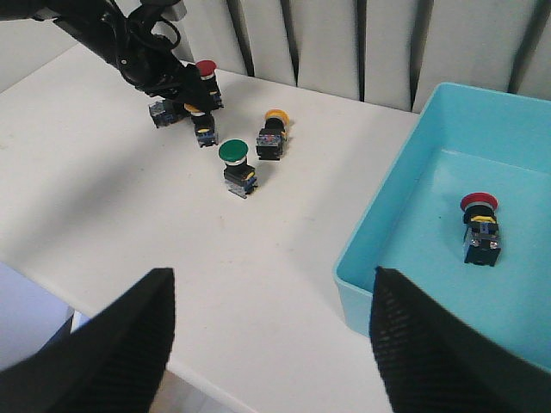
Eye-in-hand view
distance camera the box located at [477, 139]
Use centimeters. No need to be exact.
Roughly 55 centimeters.
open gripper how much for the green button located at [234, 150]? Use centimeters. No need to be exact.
I'd say 4 centimeters.
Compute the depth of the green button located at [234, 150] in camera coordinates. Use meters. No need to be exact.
The green button located at [234, 150] sits about 0.54 meters away.
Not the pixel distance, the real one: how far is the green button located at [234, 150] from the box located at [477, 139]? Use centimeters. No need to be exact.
I'd say 31 centimeters.
